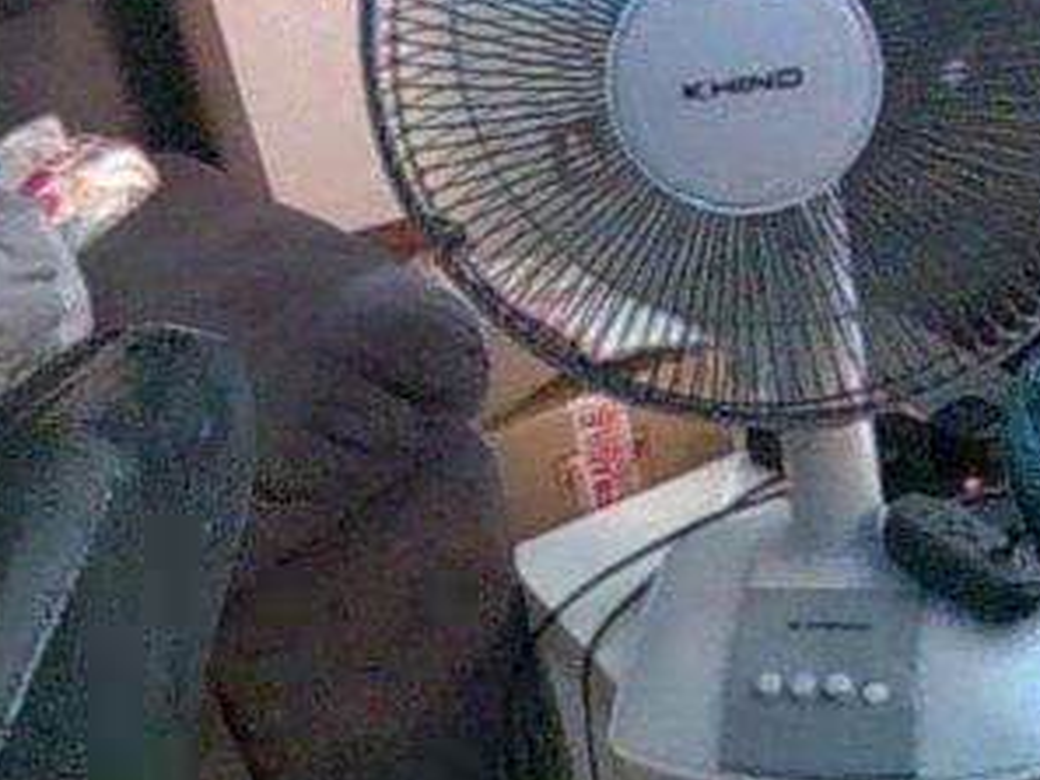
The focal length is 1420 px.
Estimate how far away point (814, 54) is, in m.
0.53
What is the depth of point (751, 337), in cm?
64.4
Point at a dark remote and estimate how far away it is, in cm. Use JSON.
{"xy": [943, 543], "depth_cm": 76.9}
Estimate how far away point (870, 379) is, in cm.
64.0
